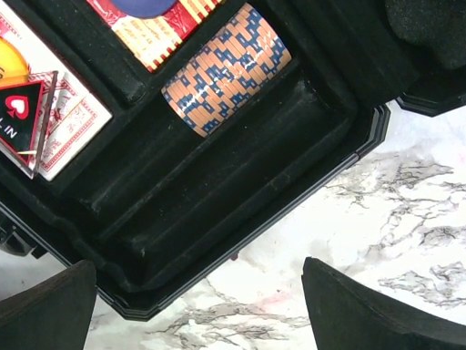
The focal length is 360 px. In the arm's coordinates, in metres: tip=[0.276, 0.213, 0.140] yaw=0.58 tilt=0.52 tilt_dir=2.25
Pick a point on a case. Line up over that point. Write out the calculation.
Case: pixel (157, 202)
Where the gripper would land: (214, 194)
Gap right in the picture ≈ -0.040 m
Gap up in the picture ≈ -0.005 m
Picture right, in the arm's axes = (cos(yaw), sin(yaw)) = (cos(0.58), sin(0.58)) = (0.836, 0.548)
Picture up, in the arm's axes = (-sin(yaw), cos(yaw)) = (-0.548, 0.836)
Move = gap right × picture right + gap up × picture up = -0.040 × (0.836, 0.548) + (-0.005) × (-0.548, 0.836) = (-0.031, -0.026) m
Target = tip + move = (0.276, 0.213) + (-0.031, -0.026) = (0.245, 0.187) m
Length of the move = √((-0.031)² + (-0.026)²) = 0.040 m
Already lined up (within 0.02 m)? 0.040 ≥ 0.02, so no
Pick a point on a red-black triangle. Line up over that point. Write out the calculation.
Red-black triangle: pixel (6, 109)
Where the gripper would land: (214, 194)
Gap right in the picture ≈ -0.124 m
Gap up in the picture ≈ 0.061 m
Picture right, in the arm's axes = (cos(yaw), sin(yaw)) = (cos(0.58), sin(0.58)) = (0.836, 0.548)
Picture up, in the arm's axes = (-sin(yaw), cos(yaw)) = (-0.548, 0.836)
Move = gap right × picture right + gap up × picture up = -0.124 × (0.836, 0.548) + 0.061 × (-0.548, 0.836) = (-0.137, -0.017) m
Target = tip + move = (0.276, 0.213) + (-0.137, -0.017) = (0.139, 0.196) m
Length of the move = √((-0.137)² + (-0.017)²) = 0.138 m
Already lined up (within 0.02 m)? 0.138 ≥ 0.02, so no
